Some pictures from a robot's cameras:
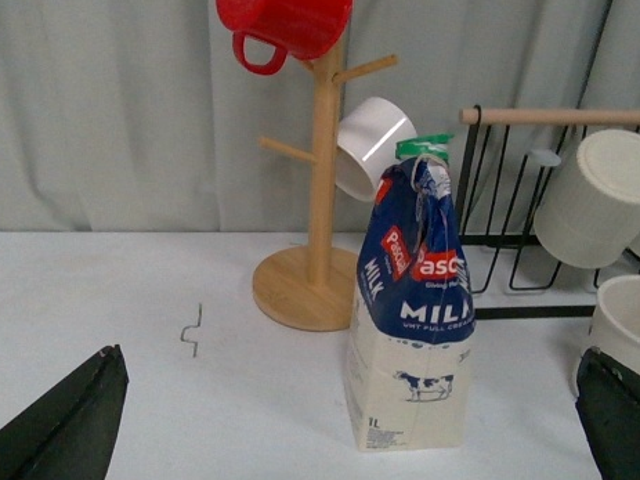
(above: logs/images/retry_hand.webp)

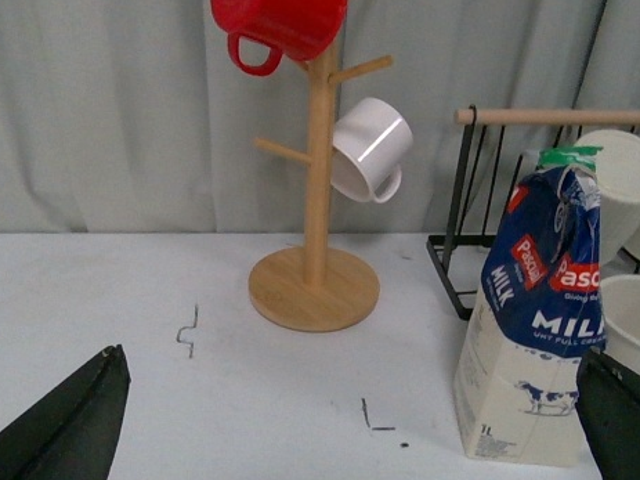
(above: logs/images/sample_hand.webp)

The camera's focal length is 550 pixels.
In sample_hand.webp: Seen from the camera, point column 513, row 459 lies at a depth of 38.9 centimetres.
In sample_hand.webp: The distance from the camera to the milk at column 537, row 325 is 31.4 centimetres.
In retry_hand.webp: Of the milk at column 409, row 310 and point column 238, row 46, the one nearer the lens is the milk at column 409, row 310.
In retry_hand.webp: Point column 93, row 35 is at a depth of 46.7 centimetres.
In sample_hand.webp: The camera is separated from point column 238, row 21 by 35.2 centimetres.
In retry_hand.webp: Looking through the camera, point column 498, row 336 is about 50.3 centimetres away.
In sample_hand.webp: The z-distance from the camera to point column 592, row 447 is 9.8 centimetres.
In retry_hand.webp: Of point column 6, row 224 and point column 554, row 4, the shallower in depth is point column 554, row 4.
